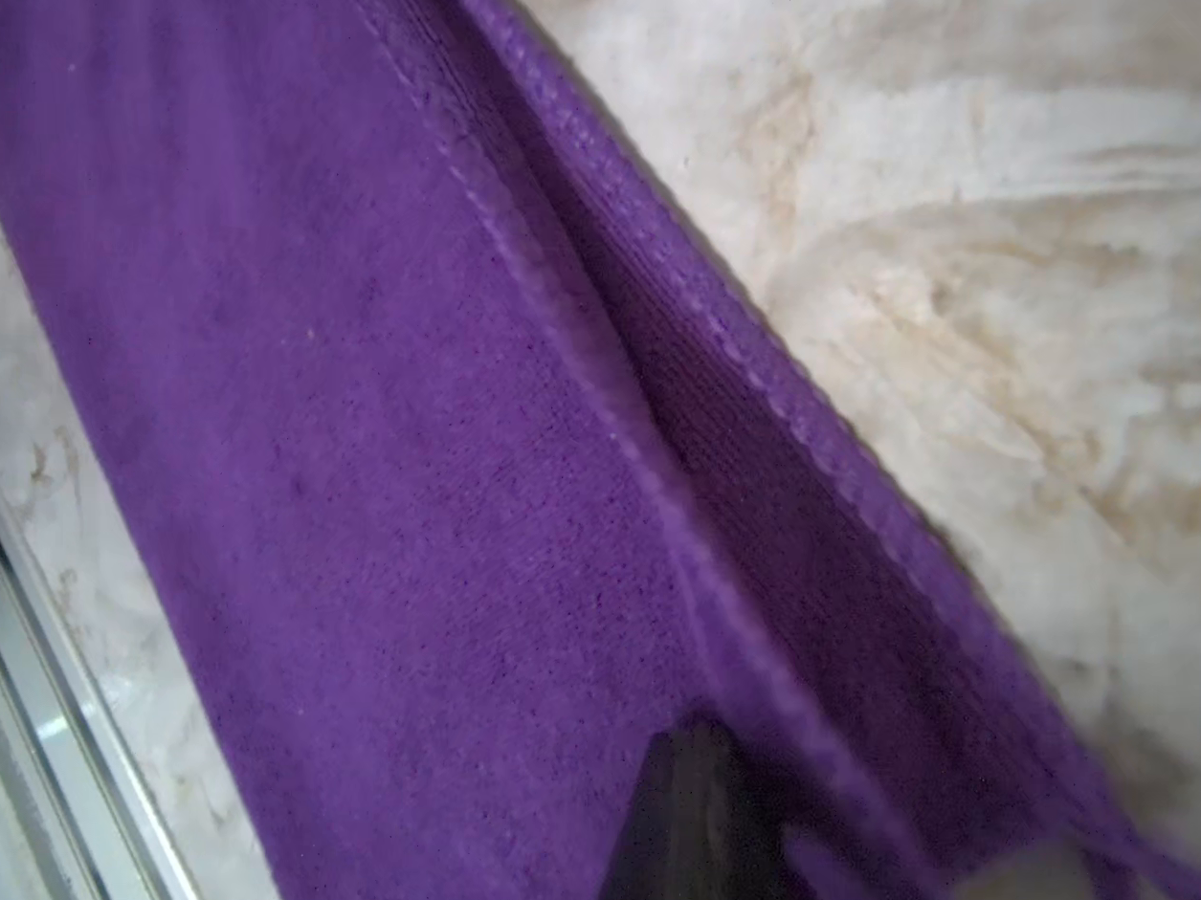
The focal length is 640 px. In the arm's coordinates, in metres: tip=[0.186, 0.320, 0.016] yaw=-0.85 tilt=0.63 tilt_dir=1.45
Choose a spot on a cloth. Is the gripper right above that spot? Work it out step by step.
Cloth: pixel (508, 511)
Where the gripper would land: (709, 753)
Offset right in the image: about -0.035 m
Offset up in the image: about 0.032 m
Image right, in the arm's axes = (cos(yaw), sin(yaw)) = (cos(-0.85), sin(-0.85)) = (0.660, -0.751)
Image up, in the arm's axes = (-sin(yaw), cos(yaw)) = (0.751, 0.660)
Move = offset right * image right + offset up * image up = -0.035 * (0.660, -0.751) + 0.032 * (0.751, 0.660) = (0.001, 0.047) m
Target = tip + move = (0.186, 0.320) + (0.001, 0.047) = (0.187, 0.367) m
Length of the move = sqrt(0.001^2 + 0.047^2) = 0.047 m
Lined up (within 0.02 m)? 0.047 >= 0.02, so no
